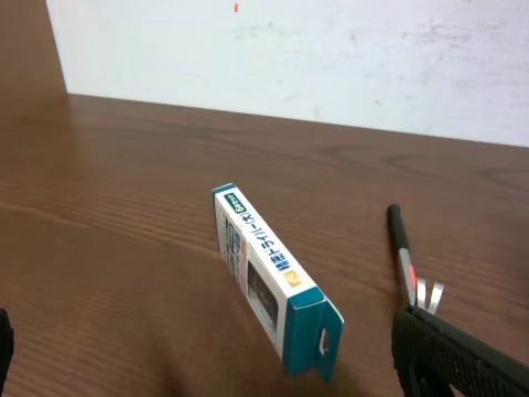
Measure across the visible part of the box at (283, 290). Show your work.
Actual size ≈ 15.8 cm
Endpoints: (223, 185), (331, 374)
Apparent size = √((331 − 223)² + (374 − 185)²) = 218 px
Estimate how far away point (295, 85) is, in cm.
57.7
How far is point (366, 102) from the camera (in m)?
0.56
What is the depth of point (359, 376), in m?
0.25
